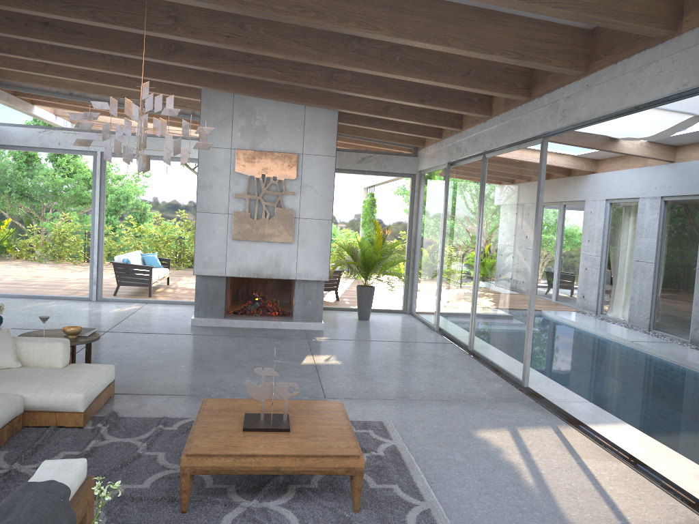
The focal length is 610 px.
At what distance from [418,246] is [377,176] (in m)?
1.54

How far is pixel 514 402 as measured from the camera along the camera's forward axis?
609 cm

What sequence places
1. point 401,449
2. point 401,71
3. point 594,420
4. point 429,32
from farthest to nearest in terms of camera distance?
point 401,71, point 594,420, point 429,32, point 401,449

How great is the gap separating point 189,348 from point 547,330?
21.6ft

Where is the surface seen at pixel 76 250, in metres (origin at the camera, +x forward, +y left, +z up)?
(10.88, 4.92, 0.21)

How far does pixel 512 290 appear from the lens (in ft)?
23.3

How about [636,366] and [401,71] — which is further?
[636,366]

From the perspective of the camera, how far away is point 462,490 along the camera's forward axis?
3.96 meters

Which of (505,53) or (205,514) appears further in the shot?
(505,53)

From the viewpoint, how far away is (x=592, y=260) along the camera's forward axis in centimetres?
1321

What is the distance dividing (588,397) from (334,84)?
4657 mm

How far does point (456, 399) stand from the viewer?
605 centimetres

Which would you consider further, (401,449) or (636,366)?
(636,366)

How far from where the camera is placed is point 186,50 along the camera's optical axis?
7.12 metres

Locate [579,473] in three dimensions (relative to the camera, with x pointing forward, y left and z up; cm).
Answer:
(435, -166, -152)

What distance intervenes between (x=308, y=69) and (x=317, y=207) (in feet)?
8.01

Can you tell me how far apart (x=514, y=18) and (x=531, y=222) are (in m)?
2.31

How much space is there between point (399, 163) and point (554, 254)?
5.79 m

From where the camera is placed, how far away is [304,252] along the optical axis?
9263 millimetres

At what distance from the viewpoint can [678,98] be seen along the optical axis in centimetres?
436

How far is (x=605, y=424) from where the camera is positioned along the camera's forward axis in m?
5.55

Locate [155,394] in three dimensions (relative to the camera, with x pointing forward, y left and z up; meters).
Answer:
(5.63, 1.80, -1.24)

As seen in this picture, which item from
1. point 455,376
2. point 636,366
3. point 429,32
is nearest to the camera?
point 429,32
